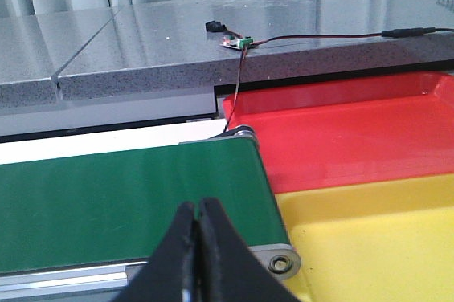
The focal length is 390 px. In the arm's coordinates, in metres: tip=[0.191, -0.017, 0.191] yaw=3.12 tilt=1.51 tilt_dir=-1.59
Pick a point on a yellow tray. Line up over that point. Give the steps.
Yellow tray: at (374, 242)
Spot straight below the gripper: below the picture
Gap right in the picture ≈ 0.133 m
Gap up in the picture ≈ 0.179 m
Picture right, in the arm's axes = (cos(yaw), sin(yaw)) = (cos(3.12), sin(3.12)) = (-1.000, 0.022)
Picture up, in the arm's axes = (-sin(yaw), cos(yaw)) = (-0.022, -1.000)
Move = gap right · picture right + gap up · picture up = 0.133 · (-1.000, 0.022) + 0.179 · (-0.022, -1.000) = (-0.137, -0.176) m
Target = tip + move = (0.191, -0.017) + (-0.137, -0.176) = (0.054, -0.193) m
Distance to move = √((-0.137)² + (-0.176)²) = 0.223 m
Lined up already (within 0.02 m)? 0.223 ≥ 0.02, so no
